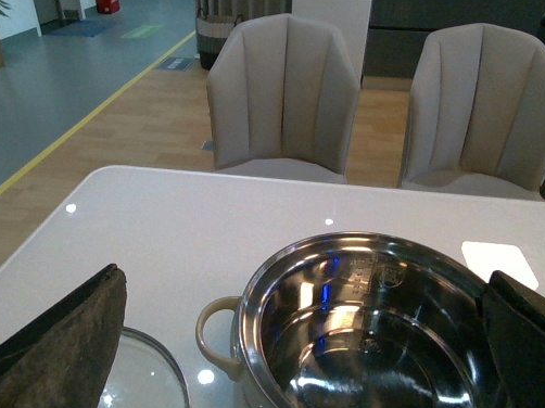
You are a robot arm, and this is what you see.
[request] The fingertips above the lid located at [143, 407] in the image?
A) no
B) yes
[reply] B
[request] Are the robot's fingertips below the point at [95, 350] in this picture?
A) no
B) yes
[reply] A
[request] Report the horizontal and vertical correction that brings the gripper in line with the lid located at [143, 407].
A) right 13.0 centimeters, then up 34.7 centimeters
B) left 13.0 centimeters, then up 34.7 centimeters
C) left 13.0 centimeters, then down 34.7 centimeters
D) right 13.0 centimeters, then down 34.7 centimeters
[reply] C
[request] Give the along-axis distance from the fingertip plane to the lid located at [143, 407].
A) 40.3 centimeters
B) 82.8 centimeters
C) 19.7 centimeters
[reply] C
